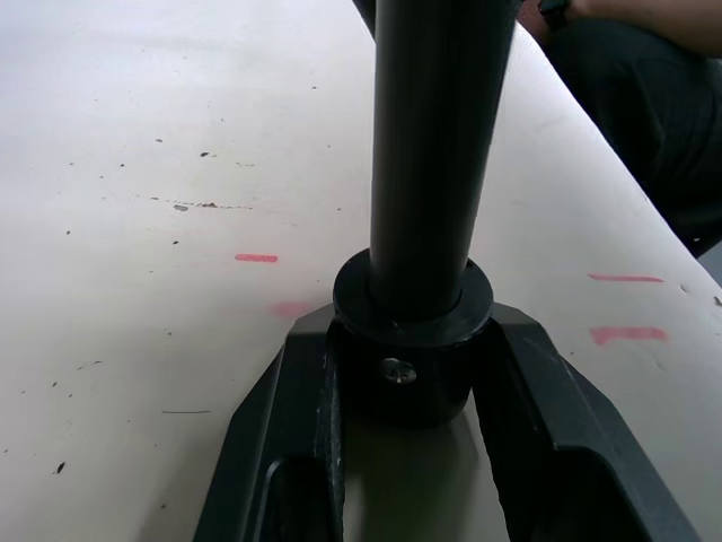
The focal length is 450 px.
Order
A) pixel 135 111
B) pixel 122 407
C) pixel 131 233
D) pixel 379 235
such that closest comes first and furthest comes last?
pixel 379 235 → pixel 122 407 → pixel 131 233 → pixel 135 111

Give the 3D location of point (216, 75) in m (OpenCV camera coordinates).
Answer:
(-0.068, -0.091, 0.201)

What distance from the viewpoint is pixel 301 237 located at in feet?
0.44

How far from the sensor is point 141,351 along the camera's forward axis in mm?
102

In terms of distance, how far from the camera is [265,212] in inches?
5.51

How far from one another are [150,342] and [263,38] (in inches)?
7.43

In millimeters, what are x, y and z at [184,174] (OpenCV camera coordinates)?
(-61, -34, 150)

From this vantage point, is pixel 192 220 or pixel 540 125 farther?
pixel 540 125

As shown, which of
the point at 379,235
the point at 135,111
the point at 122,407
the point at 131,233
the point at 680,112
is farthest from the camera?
the point at 680,112

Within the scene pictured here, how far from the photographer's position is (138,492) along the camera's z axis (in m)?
0.08

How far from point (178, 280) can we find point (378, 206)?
0.07 metres

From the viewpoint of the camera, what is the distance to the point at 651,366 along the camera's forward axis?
0.11 m

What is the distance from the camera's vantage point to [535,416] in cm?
6.1

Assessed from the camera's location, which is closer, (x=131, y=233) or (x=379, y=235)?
(x=379, y=235)

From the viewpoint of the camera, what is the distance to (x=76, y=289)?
113mm

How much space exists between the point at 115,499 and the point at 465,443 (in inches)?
2.65

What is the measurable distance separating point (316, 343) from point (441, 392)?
2.4cm

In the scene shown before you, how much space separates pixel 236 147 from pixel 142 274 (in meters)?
0.07

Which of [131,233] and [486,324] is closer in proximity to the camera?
[486,324]

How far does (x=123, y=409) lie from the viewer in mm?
93

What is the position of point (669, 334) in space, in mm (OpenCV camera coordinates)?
(80, 15, 117)

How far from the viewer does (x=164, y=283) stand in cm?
11.7

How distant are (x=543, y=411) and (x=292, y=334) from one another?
0.133 ft
